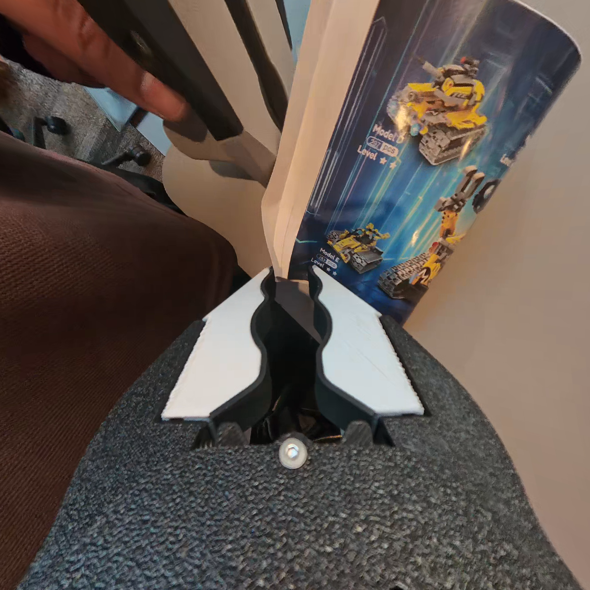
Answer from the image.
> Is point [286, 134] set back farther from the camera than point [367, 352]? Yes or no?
Yes.
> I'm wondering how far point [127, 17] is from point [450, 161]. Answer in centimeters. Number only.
11.2
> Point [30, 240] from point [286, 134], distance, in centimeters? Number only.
12.4
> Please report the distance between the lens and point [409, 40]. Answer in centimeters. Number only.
8.4
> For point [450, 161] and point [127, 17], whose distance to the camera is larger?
point [450, 161]
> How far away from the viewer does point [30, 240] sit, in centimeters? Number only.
11.0
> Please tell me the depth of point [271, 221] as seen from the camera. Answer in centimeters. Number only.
13.7
